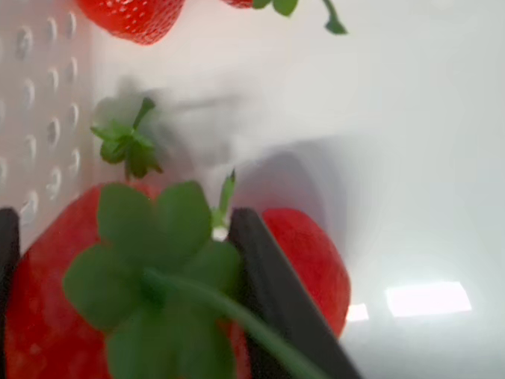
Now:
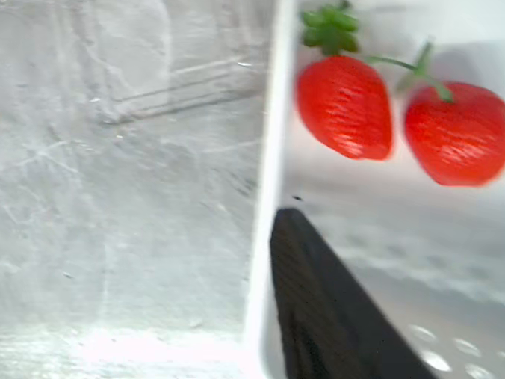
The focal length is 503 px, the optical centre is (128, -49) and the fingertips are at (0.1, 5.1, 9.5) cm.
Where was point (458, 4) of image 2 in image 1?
[281, 91]
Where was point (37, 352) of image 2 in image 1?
out of view
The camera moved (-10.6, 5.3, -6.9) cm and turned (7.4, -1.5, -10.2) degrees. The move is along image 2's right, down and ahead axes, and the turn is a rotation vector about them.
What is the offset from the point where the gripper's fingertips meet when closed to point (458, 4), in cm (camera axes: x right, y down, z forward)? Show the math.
Same point in image 1: (281, 91)
Lens distortion: small
Without the rotation = (281, 91) rotated by (-7.4, 1.5, 10.2) degrees = (269, 193)
Shift in x = 269 − 458 = -189 px
Pixels from centre = 269 − 128 = 141 px
Depth = (focal length × move right − pixels from centre × move ahead) / shift = (503 × (-10.6) − 141 × (-6.9)) / (-189) = (-5331.8 − (-972.9)) / (-189) = -4358.9 / (-189) = 23.1 cm
Right of the camera = (x − centre x) × depth / focal length = (458 − 128) × 23.1 / 503 = 15.2 cm
Down from the camera = (y − centre y) × depth / focal length = (4 − (-49)) × 23.1 / 503 = 2.4 cm
From the fingertips = (right, down, depth) − fingertips = (15.2, 2.4, 23.1) − (0.1, 5.1, 9.5) = (15.1, -2.7, 13.6) cm
If I closed now, would that point be between the fingertips? no
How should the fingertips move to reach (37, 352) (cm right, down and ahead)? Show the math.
Same point in image 1: out of view, so can't triangulate
Estimated depth ≈ 26.5 cm
Right of the camera ≈ -4.8 cm
Down from the camera ≈ 19.7 cm
From the fingertips = (right, down, depth) − fingertips = (-4.8, 19.7, 26.5) − (0.1, 5.1, 9.5) = (-4.9, 14.6, 17.0) cm
If I closed now, would that point be between the fingertips? no
